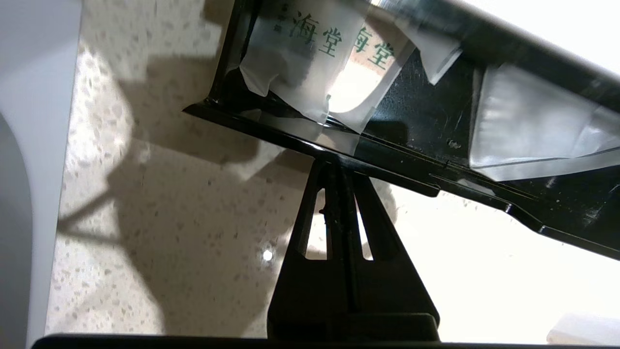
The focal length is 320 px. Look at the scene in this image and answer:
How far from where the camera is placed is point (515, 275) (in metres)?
0.21

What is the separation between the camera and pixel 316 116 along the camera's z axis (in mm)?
134

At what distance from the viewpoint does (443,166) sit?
0.484 feet

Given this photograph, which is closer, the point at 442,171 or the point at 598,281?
the point at 442,171

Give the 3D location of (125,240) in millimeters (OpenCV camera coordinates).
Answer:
(-97, 32, 165)

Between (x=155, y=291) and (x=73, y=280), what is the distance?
0.04 metres

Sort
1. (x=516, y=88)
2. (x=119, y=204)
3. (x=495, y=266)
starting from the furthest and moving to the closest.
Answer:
1. (x=495, y=266)
2. (x=119, y=204)
3. (x=516, y=88)

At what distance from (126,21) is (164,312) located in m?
0.15

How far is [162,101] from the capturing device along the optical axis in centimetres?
13.9

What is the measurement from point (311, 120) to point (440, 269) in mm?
130

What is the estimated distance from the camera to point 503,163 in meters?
0.14

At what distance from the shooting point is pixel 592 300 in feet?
0.71

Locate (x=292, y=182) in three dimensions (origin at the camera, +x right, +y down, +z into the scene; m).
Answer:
(-0.009, 0.001, 0.160)

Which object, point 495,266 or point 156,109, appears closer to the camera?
point 156,109

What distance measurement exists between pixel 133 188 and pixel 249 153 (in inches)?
2.36

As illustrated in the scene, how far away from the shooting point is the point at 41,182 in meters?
0.39

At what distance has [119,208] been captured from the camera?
158 millimetres
